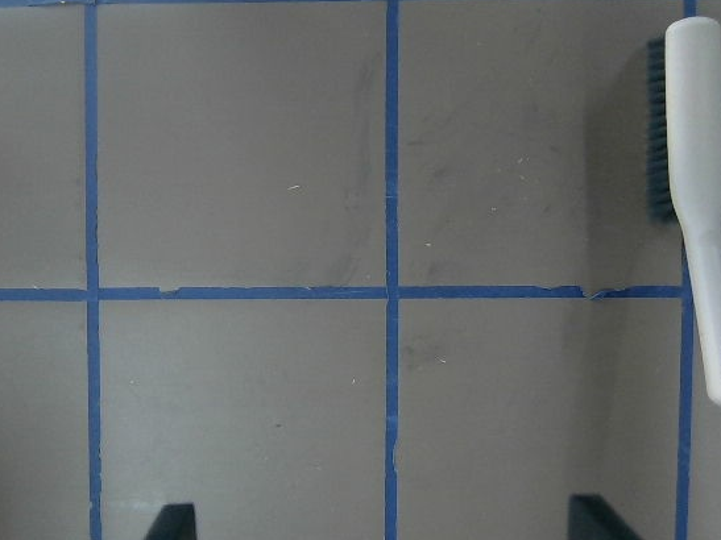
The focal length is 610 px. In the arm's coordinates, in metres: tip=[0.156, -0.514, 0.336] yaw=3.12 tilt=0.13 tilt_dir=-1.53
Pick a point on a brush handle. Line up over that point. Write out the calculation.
Brush handle: at (693, 40)
Where the gripper would land: (355, 374)
Gap right in the image ≈ 0.244 m
Gap up in the image ≈ 0.239 m
Image right, in the arm's axes = (cos(yaw), sin(yaw)) = (cos(3.12), sin(3.12)) = (-1.000, 0.022)
Image up, in the arm's axes = (-sin(yaw), cos(yaw)) = (-0.022, -1.000)
Move = gap right * image right + gap up * image up = 0.244 * (-1.000, 0.022) + 0.239 * (-0.022, -1.000) = (-0.249, -0.234) m
Target = tip + move = (0.156, -0.514) + (-0.249, -0.234) = (-0.093, -0.748) m
Distance to move = sqrt((-0.249)^2 + (-0.234)^2) = 0.342 m
Lined up before the move (within 0.02 m)? 0.342 >= 0.02, so no
